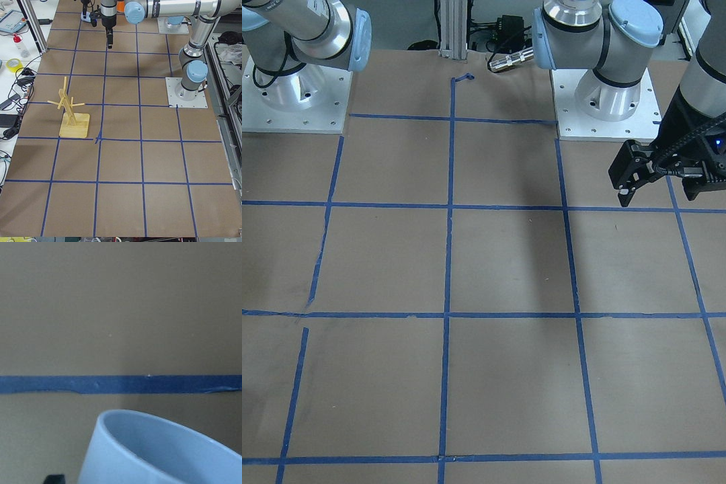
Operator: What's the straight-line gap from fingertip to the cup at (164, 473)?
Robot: 4.3 cm
